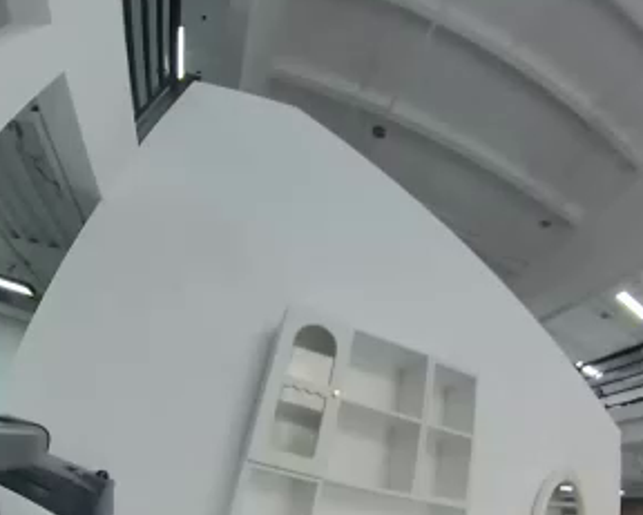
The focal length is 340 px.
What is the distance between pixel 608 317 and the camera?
195.37 inches

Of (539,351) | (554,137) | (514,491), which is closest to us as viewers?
(514,491)

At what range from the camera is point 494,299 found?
2.223m

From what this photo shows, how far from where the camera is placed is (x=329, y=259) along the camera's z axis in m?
1.896

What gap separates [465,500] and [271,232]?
1637 millimetres

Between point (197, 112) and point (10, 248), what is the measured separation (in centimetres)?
211.4

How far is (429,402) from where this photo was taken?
1333mm

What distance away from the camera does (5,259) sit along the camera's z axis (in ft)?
7.897

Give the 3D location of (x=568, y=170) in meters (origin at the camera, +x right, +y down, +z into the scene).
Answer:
(3.836, -1.578, 4.912)

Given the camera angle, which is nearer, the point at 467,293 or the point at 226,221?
the point at 226,221

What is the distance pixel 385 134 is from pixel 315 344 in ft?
14.618

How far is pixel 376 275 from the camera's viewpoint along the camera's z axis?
1949 millimetres

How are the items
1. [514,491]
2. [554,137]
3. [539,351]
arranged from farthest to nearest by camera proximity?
[554,137], [539,351], [514,491]

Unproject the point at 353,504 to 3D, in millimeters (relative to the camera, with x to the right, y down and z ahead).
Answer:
(163, 1066, 1201)

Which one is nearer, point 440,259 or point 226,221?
point 226,221

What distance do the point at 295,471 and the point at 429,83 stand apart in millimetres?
5200

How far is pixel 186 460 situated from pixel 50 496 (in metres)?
0.619

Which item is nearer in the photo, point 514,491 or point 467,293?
point 514,491

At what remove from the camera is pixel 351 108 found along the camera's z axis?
4.974 metres

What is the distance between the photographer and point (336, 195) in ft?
7.256

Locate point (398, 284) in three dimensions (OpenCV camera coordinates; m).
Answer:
(0.451, 0.146, 1.973)

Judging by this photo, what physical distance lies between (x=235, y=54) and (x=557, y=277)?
231.88 inches

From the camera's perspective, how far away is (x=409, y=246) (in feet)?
7.159
